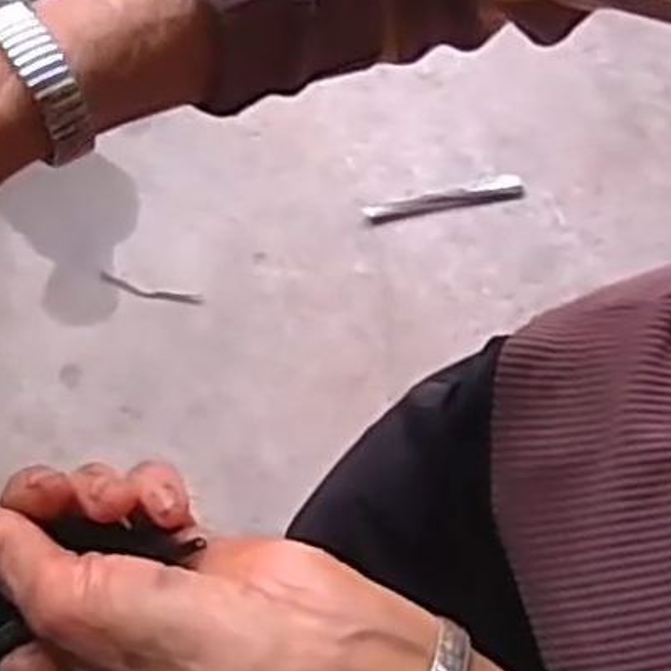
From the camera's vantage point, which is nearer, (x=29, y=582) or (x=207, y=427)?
(x=29, y=582)

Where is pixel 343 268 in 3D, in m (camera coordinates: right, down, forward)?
(0.008, -0.069, 1.157)

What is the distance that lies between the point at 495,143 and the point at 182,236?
1.131 ft

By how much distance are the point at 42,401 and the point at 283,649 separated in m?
0.837

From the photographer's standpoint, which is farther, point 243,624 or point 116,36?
point 116,36

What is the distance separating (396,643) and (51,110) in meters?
0.187

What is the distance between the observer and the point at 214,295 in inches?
44.55

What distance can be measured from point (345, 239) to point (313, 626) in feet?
2.960

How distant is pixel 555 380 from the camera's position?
1.456ft

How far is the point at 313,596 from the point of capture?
29.0 centimetres

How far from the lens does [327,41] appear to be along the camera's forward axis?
15.36 inches

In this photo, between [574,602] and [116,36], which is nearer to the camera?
[116,36]

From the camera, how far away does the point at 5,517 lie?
32.3 cm

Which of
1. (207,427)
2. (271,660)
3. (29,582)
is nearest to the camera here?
(271,660)

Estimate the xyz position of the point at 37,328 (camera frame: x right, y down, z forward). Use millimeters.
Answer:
(-293, -6, 1095)

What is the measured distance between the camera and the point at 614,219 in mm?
1201

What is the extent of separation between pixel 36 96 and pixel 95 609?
6.08 inches

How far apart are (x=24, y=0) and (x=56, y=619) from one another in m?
0.194

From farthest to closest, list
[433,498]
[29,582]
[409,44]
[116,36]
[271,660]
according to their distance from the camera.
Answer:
[433,498]
[409,44]
[116,36]
[29,582]
[271,660]

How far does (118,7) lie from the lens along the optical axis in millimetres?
352

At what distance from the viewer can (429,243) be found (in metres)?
1.186

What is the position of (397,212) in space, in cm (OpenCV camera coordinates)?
(6.4, -12.8, 118.4)

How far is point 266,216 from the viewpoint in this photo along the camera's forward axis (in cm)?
115.8
